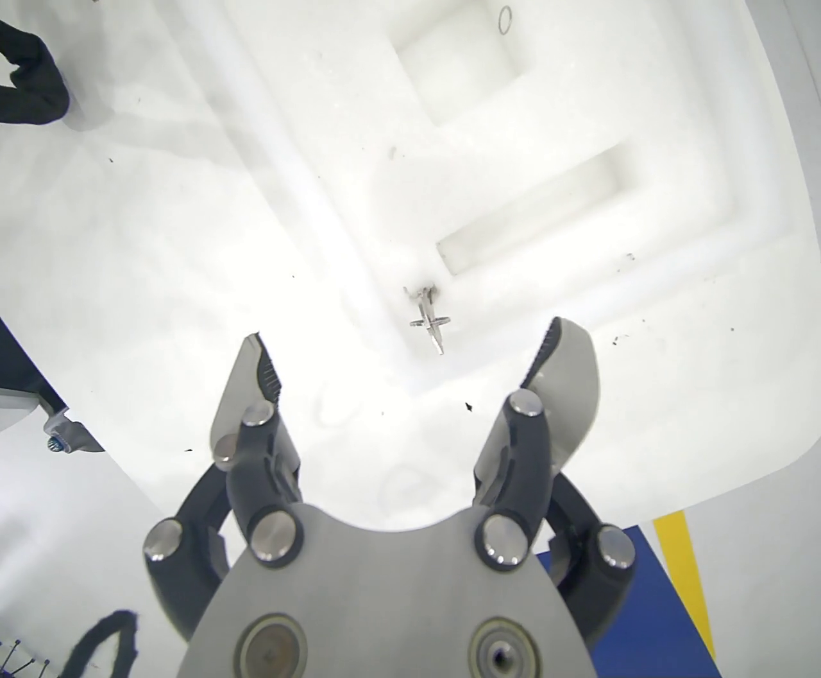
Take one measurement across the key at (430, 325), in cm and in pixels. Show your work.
True size ≈ 3.2 cm
Edges: (424, 287), (434, 346)
Apparent size = √((434 − 424)² + (346 − 287)²) = 60 px
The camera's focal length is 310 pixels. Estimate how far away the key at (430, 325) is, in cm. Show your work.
Distance = focal length × true size ÷ apparent size = 310 × 3.2 ÷ 60 = 16.5 cm
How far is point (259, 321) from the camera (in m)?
0.219
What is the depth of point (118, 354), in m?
0.251
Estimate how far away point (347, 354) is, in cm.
21.7
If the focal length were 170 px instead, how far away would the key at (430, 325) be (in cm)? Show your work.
Distance = focal length × true size ÷ apparent size = 170 × 3.2 ÷ 60 = 9.1 cm
